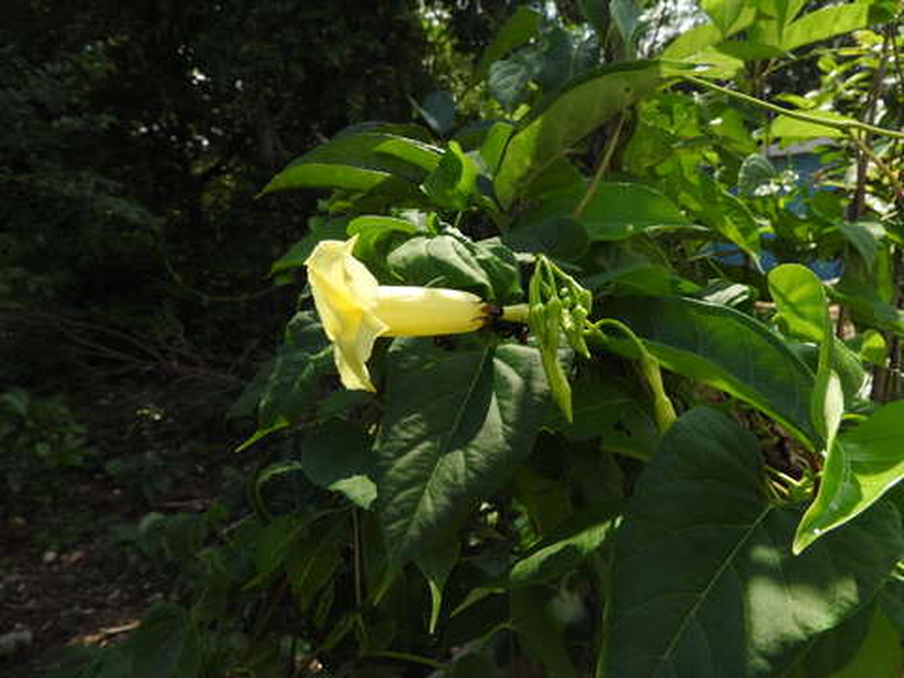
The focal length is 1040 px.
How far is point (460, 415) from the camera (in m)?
0.309
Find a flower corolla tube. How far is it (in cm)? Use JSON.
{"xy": [379, 309], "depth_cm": 31.4}
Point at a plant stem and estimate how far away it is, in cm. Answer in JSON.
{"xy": [599, 168], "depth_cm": 36.7}
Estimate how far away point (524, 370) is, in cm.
31.3
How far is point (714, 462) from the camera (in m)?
0.293
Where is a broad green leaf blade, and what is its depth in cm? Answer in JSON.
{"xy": [451, 434], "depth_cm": 30.4}
